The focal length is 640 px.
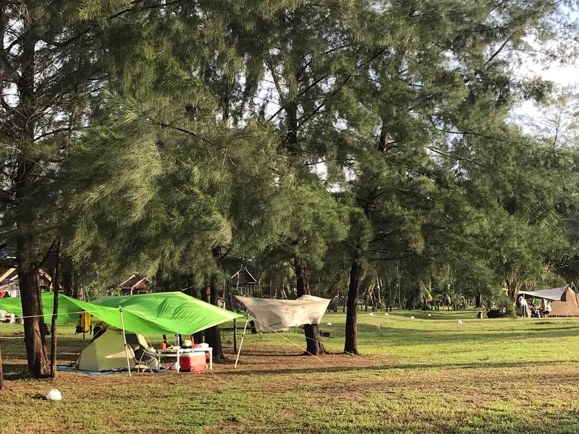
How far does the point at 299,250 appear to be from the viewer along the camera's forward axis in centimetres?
1127

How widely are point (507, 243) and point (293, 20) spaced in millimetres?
5615

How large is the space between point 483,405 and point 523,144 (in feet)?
19.5

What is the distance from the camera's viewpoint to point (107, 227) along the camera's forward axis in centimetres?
709

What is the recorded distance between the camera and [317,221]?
1066 cm

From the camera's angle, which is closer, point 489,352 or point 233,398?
point 233,398

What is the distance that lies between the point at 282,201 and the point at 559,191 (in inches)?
243

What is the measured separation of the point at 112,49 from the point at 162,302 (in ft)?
20.4

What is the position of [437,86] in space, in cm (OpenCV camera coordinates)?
(260, -231, 1125)

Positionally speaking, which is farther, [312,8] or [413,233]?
[413,233]

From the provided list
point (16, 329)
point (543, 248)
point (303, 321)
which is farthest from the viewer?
point (16, 329)

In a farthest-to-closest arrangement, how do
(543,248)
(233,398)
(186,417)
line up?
(543,248) → (233,398) → (186,417)

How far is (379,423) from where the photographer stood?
6.51 m

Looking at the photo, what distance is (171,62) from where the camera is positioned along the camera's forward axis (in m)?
7.21

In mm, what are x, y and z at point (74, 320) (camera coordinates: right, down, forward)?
(-6729, 3249, 20315)

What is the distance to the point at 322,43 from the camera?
31.0 feet

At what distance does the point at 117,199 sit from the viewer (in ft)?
20.4

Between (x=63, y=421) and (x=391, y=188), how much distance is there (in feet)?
24.1

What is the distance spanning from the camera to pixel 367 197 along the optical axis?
13026 mm

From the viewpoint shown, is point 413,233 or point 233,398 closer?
point 233,398

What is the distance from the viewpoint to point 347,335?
15.2 m

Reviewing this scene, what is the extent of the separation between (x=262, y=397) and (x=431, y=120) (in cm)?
634

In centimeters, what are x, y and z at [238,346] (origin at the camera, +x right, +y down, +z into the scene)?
(-141, 360, 1791)
